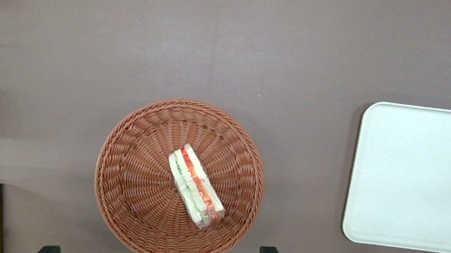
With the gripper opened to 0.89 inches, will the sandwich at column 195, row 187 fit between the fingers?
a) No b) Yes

a)

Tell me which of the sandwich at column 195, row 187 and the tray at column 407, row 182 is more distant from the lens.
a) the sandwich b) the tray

b)

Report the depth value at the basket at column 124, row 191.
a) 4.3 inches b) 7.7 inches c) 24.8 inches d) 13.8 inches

c)

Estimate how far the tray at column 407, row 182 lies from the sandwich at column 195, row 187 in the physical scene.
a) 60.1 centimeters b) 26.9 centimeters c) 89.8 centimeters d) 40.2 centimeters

d)

